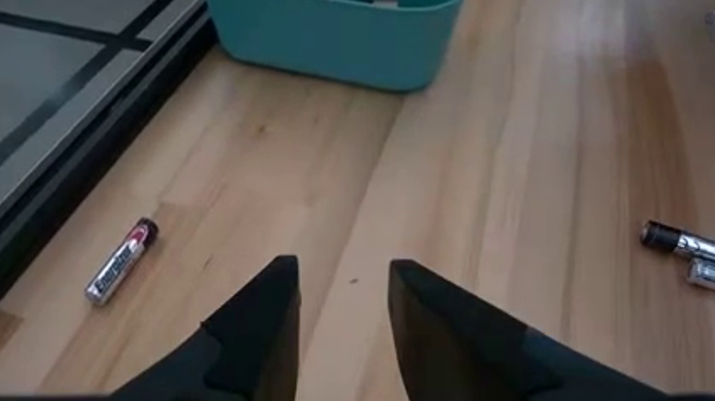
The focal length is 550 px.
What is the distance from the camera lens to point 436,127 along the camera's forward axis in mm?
302

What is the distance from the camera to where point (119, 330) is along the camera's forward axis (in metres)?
0.21

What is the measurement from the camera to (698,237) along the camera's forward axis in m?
0.25

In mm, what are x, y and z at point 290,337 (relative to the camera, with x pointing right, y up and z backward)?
(-10, -20, -82)

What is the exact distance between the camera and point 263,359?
0.07 meters

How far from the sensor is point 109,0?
1.98 meters

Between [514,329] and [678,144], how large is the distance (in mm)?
266

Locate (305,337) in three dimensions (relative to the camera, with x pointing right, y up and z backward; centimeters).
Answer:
(-2.1, -5.4, -21.7)

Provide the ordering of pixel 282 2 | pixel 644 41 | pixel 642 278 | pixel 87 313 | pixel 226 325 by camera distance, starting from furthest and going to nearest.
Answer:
pixel 644 41 → pixel 282 2 → pixel 642 278 → pixel 87 313 → pixel 226 325

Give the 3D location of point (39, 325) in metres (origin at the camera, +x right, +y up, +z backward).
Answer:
(-0.131, -0.052, -0.213)

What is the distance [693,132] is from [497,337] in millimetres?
282

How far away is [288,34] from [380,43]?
52mm

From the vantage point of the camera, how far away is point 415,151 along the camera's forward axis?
28.9 centimetres

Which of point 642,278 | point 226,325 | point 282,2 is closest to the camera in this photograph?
point 226,325

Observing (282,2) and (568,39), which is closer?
(282,2)

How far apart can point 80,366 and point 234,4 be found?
200 millimetres

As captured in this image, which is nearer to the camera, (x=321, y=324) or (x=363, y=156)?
(x=321, y=324)

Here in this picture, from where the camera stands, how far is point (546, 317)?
228mm

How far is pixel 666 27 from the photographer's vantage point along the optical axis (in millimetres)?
371

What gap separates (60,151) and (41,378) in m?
0.11

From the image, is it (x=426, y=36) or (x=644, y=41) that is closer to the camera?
(x=426, y=36)

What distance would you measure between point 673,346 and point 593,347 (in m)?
0.03

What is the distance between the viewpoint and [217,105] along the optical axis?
0.31 meters
